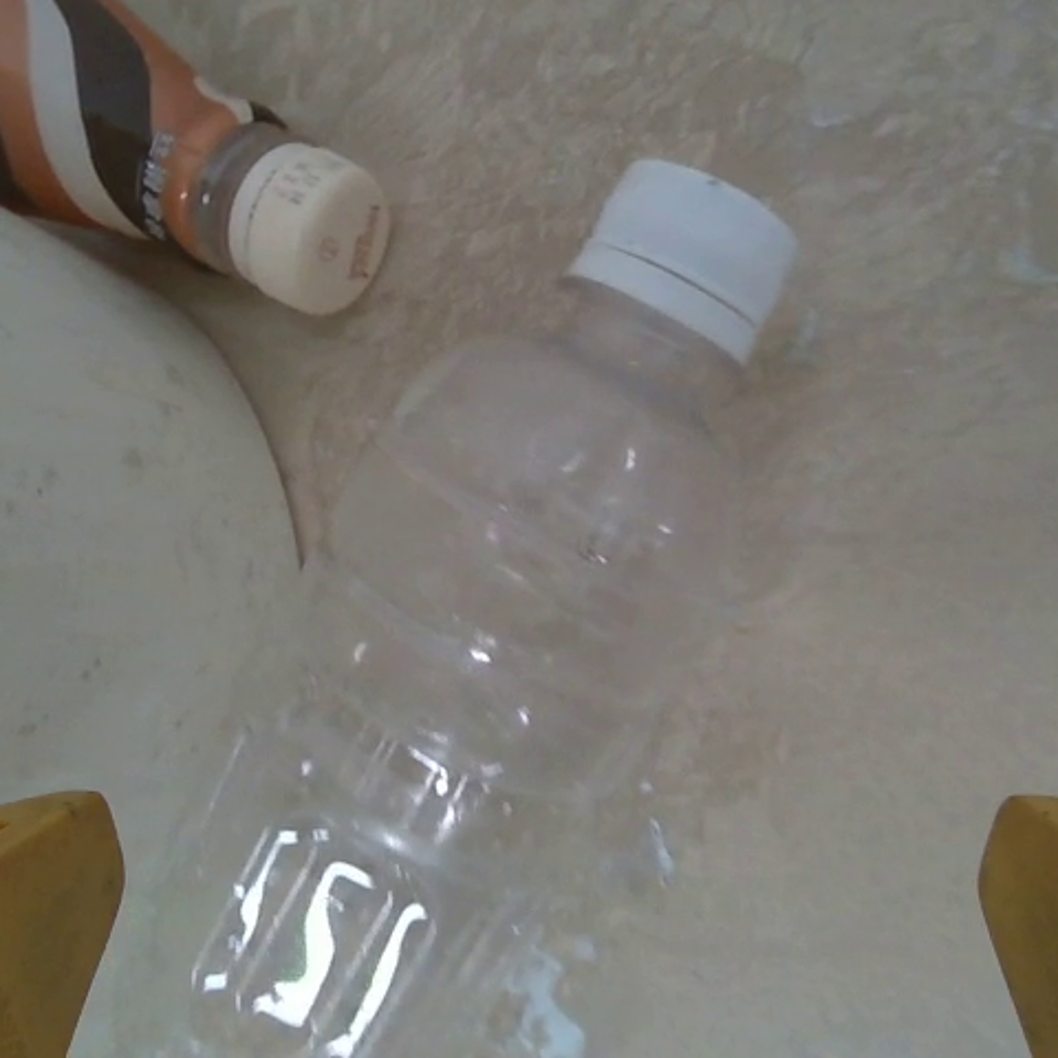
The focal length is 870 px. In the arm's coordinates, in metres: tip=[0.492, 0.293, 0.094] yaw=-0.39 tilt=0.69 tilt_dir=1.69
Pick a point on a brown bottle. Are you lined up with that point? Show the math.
Brown bottle: pixel (76, 122)
Where the gripper would land if lowered vertically: (701, 749)
Error right in the picture: about -0.117 m
Error up in the picture: about 0.126 m
Picture right, in the arm's axes = (cos(yaw), sin(yaw)) = (cos(-0.39), sin(-0.39)) = (0.925, -0.380)
Picture up, in the arm's axes = (-sin(yaw), cos(yaw)) = (0.380, 0.925)
Move = error right * picture right + error up * picture up = -0.117 * (0.925, -0.380) + 0.126 * (0.380, 0.925) = (-0.060, 0.161) m
Target = tip + move = (0.492, 0.293) + (-0.060, 0.161) = (0.432, 0.454) m
Distance to move = sqrt((-0.060)^2 + 0.161^2) = 0.172 m
Lined up (within 0.02 m)? 0.172 >= 0.02, so no
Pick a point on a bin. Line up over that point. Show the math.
Bin: pixel (20, 576)
Where the gripper would land if lowered vertically: (701, 749)
Error right in the picture: about -0.084 m
Error up in the picture: about 0.030 m
Picture right, in the arm's axes = (cos(yaw), sin(yaw)) = (cos(-0.39), sin(-0.39)) = (0.925, -0.380)
Picture up, in the arm's axes = (-sin(yaw), cos(yaw)) = (0.380, 0.925)
Move = error right * picture right + error up * picture up = -0.084 * (0.925, -0.380) + 0.030 * (0.380, 0.925) = (-0.066, 0.060) m
Target = tip + move = (0.492, 0.293) + (-0.066, 0.060) = (0.426, 0.353) m
Distance to move = sqrt((-0.066)^2 + 0.060^2) = 0.089 m
Lined up already (within 0.02 m)? 0.089 >= 0.02, so no
